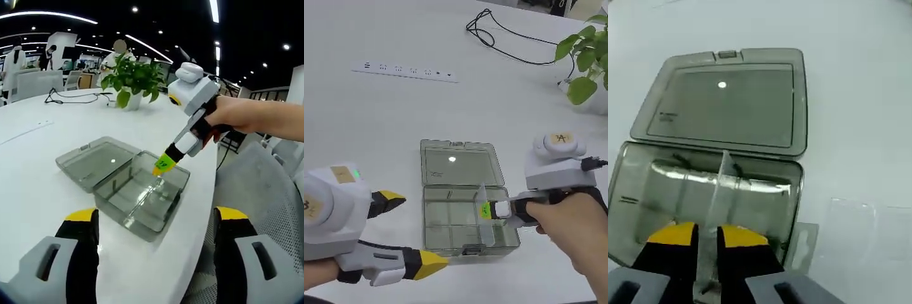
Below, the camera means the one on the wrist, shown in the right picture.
distance camera to the box @ (625, 208) = 15.2 centimetres
camera depth of the divider @ (720, 188) = 13.0 centimetres
the surface at (750, 174) depth = 17.1 centimetres
